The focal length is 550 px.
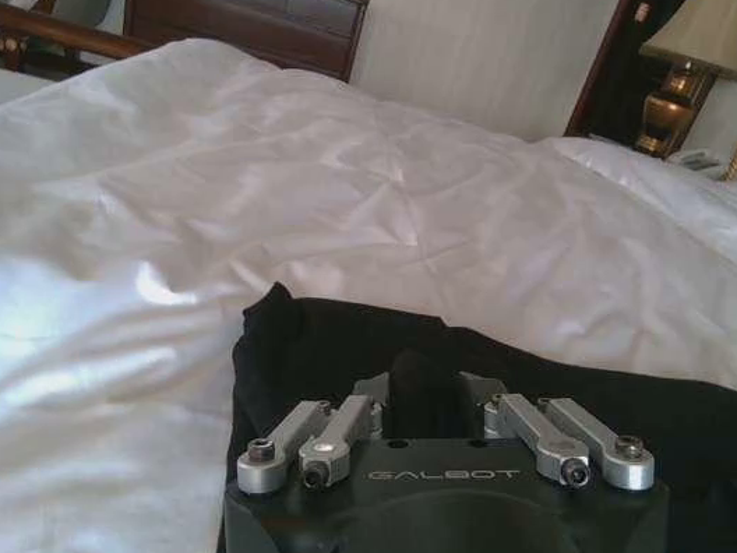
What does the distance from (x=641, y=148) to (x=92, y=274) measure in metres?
2.616

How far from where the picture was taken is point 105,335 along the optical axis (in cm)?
33.7

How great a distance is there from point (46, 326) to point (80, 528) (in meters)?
0.134

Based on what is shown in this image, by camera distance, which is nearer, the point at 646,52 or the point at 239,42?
the point at 646,52

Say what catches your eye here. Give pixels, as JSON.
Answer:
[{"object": "T-shirt", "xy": [577, 391]}]

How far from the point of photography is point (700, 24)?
215.3 cm

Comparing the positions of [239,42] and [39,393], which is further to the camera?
[239,42]

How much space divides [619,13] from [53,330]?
150.03 inches

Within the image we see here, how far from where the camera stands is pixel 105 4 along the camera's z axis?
2.888 metres

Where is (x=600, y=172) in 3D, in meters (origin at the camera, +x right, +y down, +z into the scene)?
(0.619, -0.277, 1.427)

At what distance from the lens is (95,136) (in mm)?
605

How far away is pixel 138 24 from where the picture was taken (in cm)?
274.7

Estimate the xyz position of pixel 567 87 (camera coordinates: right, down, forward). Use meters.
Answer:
(1.326, -1.261, 3.570)

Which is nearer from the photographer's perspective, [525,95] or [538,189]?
[538,189]

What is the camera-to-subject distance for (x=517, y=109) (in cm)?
360.9

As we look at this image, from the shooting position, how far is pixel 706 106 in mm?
2462

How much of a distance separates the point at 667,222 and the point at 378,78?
2.686 metres

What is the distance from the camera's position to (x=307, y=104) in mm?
1106
